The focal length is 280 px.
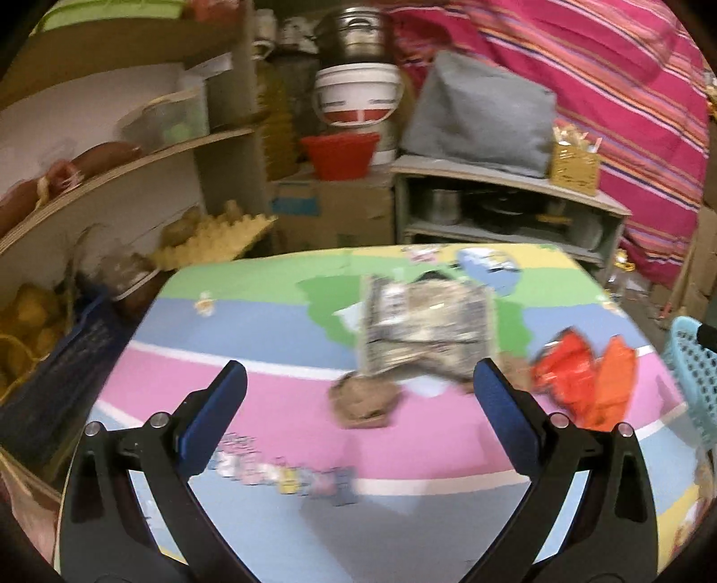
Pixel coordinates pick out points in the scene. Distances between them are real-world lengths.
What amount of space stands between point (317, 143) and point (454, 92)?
0.44m

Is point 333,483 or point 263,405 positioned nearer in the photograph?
point 333,483

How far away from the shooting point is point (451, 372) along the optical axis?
8.20 inches

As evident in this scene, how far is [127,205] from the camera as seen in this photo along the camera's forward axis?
1.676 feet

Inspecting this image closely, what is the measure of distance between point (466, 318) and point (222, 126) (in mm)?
761

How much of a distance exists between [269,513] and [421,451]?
0.13m

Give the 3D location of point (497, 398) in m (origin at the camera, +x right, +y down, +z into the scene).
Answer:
(0.051, 0.041, 0.085)

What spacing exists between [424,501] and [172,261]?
2.273ft

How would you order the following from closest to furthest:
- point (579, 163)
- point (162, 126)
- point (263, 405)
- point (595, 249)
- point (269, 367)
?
1. point (263, 405)
2. point (269, 367)
3. point (162, 126)
4. point (579, 163)
5. point (595, 249)

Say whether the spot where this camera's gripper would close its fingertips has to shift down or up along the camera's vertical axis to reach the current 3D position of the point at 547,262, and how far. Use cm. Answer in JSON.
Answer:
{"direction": "up", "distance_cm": 7.3}

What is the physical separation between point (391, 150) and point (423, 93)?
0.24 meters

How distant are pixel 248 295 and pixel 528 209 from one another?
0.84 m

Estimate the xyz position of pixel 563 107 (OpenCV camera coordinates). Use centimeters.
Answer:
(77.8, -67.5, 66.5)

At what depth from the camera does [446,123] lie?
748 mm

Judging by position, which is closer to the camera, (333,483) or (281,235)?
(333,483)

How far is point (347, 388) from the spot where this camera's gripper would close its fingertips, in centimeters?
8.3

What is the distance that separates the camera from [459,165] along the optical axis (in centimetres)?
74.1

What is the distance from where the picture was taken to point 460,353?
21.8cm

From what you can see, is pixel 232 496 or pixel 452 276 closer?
pixel 232 496

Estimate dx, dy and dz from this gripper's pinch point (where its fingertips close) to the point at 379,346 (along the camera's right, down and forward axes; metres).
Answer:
(0.019, 0.017, 0.102)

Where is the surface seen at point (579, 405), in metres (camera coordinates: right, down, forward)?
(0.190, 0.103, 0.164)

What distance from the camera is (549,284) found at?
34.1cm

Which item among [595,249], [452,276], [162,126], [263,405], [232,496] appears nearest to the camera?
[232,496]

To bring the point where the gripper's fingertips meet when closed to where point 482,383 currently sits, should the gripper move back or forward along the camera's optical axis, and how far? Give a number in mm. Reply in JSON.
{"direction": "back", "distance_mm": 31}

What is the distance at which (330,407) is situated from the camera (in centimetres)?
22.2

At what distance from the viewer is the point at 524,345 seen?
0.26 metres

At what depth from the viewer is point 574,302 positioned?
0.30 m
